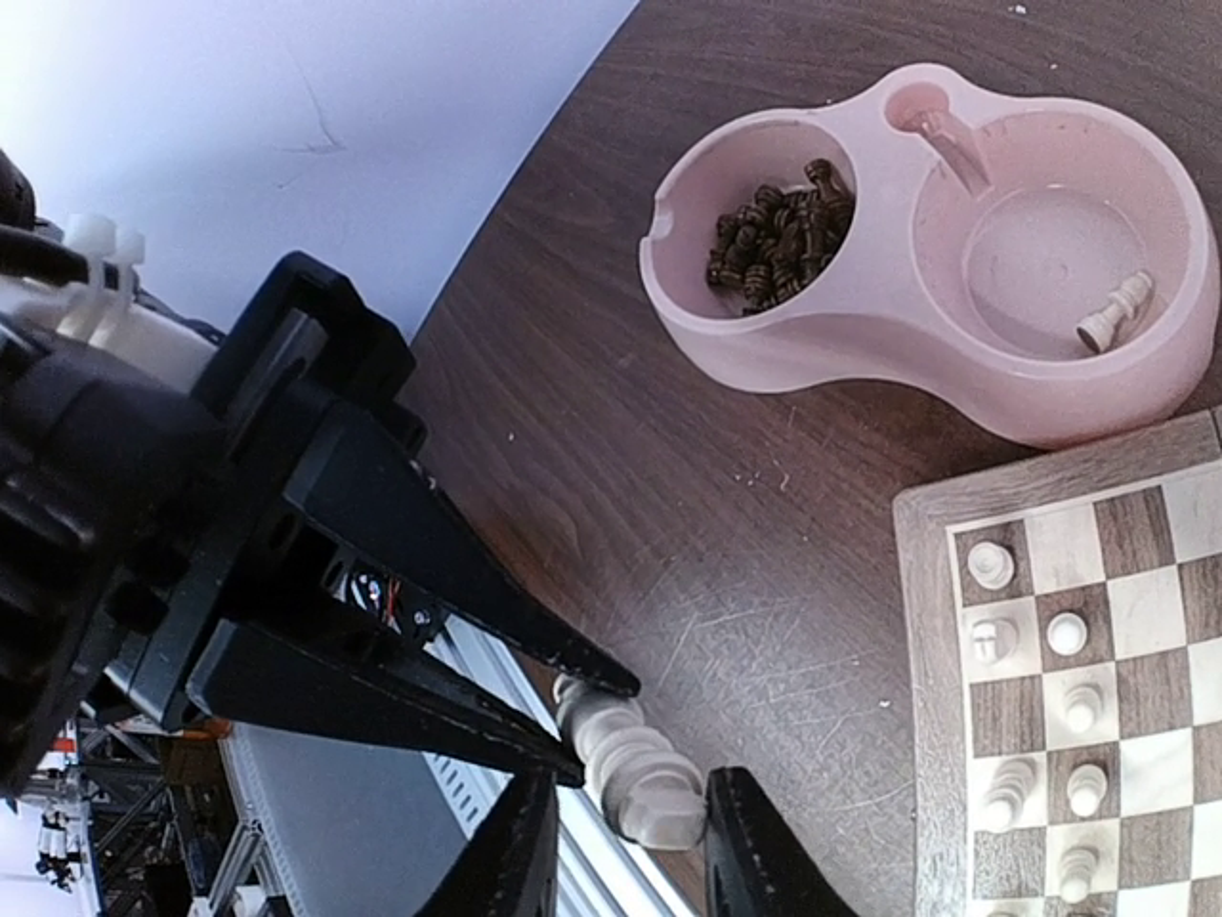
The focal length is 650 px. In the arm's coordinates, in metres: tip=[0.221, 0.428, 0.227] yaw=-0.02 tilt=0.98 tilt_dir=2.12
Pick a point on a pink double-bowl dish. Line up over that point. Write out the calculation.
Pink double-bowl dish: pixel (1007, 211)
Going straight down, the gripper lands at: (630, 800)
Offset right in the picture ~ 0.083 m
Offset up in the picture ~ 0.218 m
Picture right, in the arm's axes = (cos(yaw), sin(yaw)) = (cos(-0.02), sin(-0.02)) = (1.000, -0.020)
Picture up, in the arm's axes = (-sin(yaw), cos(yaw)) = (0.020, 1.000)
Move = offset right * picture right + offset up * picture up = 0.083 * (1.000, -0.020) + 0.218 * (0.020, 1.000) = (0.087, 0.216) m
Goal = tip + move = (0.221, 0.428) + (0.087, 0.216) = (0.308, 0.644) m
Distance to move = sqrt(0.087**2 + 0.216**2) = 0.233 m
Already lined up (within 0.02 m)? 0.233 >= 0.02, so no
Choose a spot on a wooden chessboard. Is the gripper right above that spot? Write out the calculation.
Wooden chessboard: pixel (1110, 526)
Going straight down, the gripper lands at: (630, 800)
Offset right in the picture ~ 0.085 m
Offset up in the picture ~ 0.060 m
Picture right, in the arm's axes = (cos(yaw), sin(yaw)) = (cos(-0.02), sin(-0.02)) = (1.000, -0.020)
Picture up, in the arm's axes = (-sin(yaw), cos(yaw)) = (0.020, 1.000)
Move = offset right * picture right + offset up * picture up = 0.085 * (1.000, -0.020) + 0.060 * (0.020, 1.000) = (0.086, 0.058) m
Goal = tip + move = (0.221, 0.428) + (0.086, 0.058) = (0.307, 0.486) m
Distance to move = sqrt(0.086**2 + 0.058**2) = 0.104 m
Lined up (within 0.02 m)? 0.104 >= 0.02, so no
